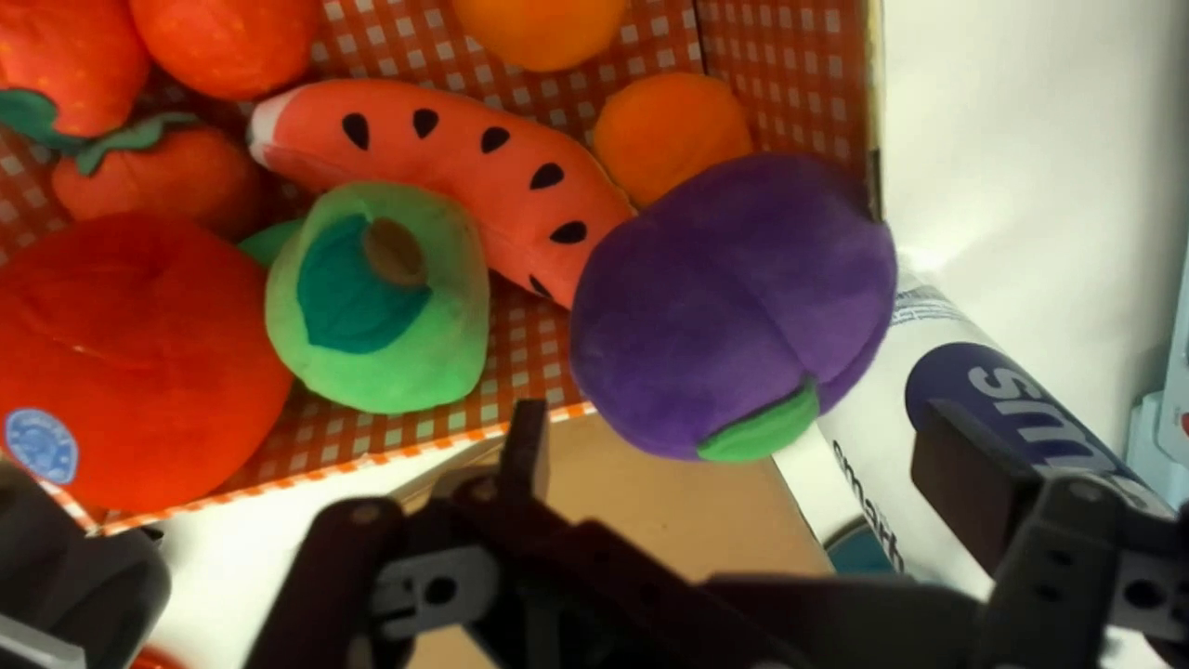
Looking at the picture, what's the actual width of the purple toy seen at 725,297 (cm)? 7.5
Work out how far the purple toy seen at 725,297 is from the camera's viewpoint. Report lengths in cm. 14.4
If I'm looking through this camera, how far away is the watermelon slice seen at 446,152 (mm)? 213
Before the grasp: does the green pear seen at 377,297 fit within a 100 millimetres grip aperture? yes
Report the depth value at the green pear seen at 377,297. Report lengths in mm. 157
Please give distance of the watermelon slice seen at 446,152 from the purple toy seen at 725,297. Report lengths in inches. 4.5
